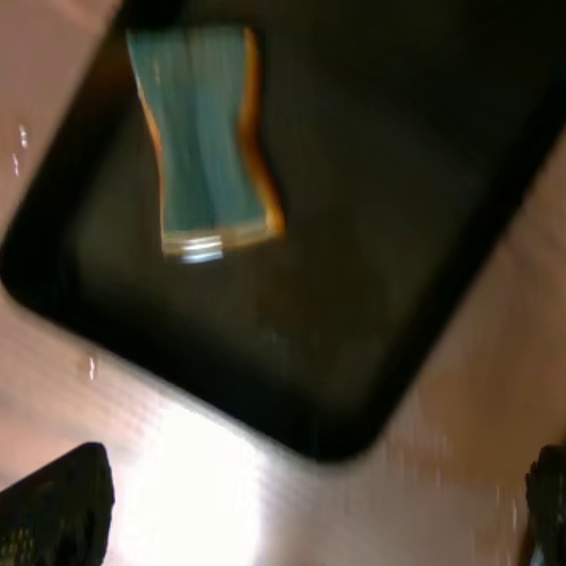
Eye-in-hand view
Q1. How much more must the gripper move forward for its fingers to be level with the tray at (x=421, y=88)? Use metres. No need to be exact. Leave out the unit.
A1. 0.20

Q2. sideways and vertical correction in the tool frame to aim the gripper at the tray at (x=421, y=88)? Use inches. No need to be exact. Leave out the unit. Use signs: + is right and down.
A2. (+2, -2)

